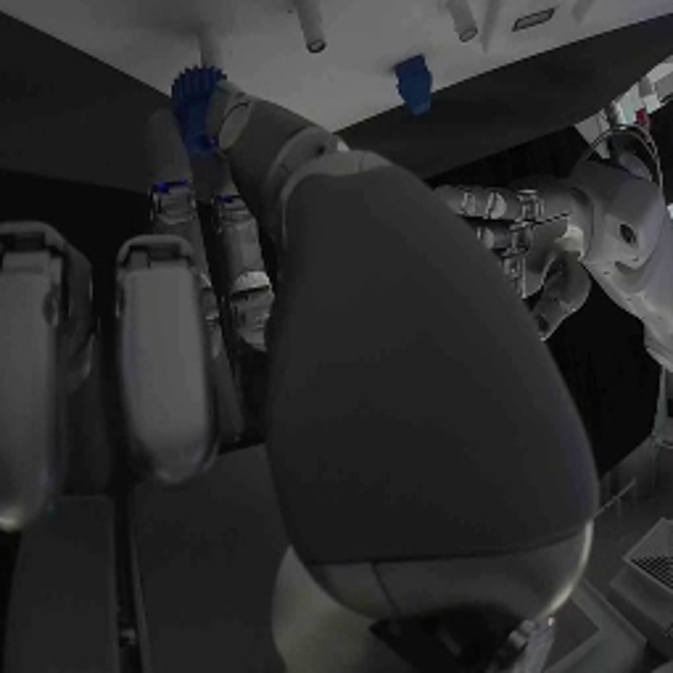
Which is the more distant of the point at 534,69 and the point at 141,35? the point at 534,69
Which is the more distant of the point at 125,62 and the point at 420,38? the point at 420,38
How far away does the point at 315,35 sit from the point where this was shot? 10.5 cm
